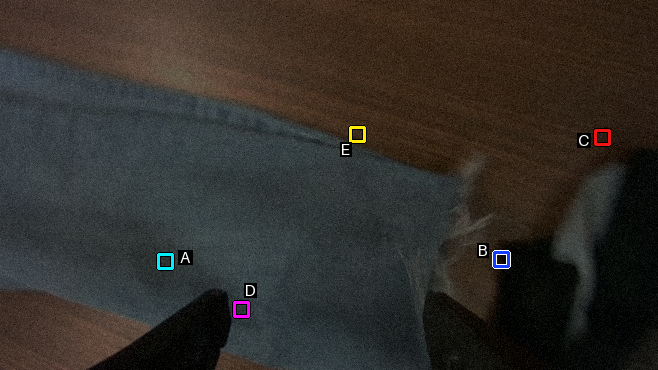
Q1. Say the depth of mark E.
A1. approx. 22.8 cm

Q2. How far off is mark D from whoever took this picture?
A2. approx. 25.0 cm

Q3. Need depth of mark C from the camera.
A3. approx. 20.1 cm

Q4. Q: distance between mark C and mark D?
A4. approx. 26.8 cm

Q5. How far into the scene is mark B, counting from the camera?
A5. approx. 21.6 cm

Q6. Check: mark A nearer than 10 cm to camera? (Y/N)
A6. N

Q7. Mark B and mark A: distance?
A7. approx. 24.3 cm

